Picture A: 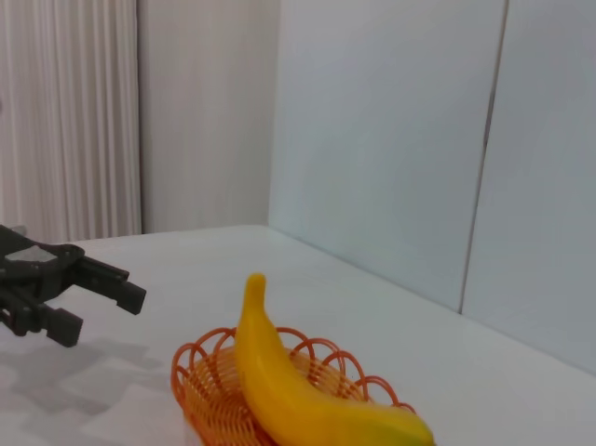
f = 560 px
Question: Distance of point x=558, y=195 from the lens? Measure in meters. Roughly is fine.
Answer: About 0.51 metres.

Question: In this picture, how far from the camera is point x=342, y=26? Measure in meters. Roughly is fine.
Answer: About 0.73 metres.

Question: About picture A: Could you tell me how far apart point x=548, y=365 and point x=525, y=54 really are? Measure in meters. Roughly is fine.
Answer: About 0.28 metres.

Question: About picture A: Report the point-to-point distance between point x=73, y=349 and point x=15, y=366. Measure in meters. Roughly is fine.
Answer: About 0.04 metres.

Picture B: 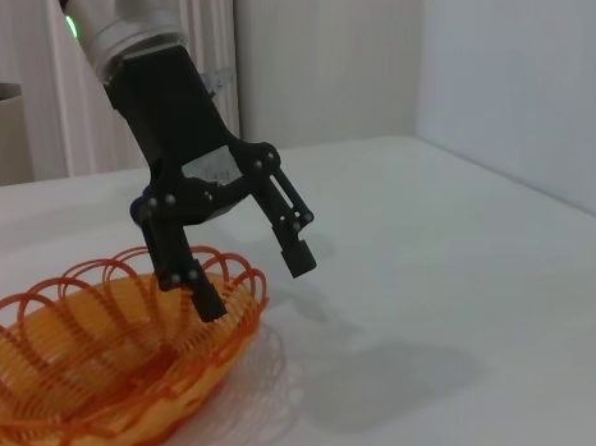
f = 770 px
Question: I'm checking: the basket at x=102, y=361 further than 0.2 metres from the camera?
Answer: Yep.

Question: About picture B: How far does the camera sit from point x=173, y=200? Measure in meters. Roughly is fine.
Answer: About 0.35 metres.

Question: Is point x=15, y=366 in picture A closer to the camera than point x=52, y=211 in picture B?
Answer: Yep.

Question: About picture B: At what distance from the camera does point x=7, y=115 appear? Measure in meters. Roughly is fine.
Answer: About 1.91 metres.

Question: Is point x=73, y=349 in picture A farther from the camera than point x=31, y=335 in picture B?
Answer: Yep.

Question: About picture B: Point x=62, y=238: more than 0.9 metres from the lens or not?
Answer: Nope.

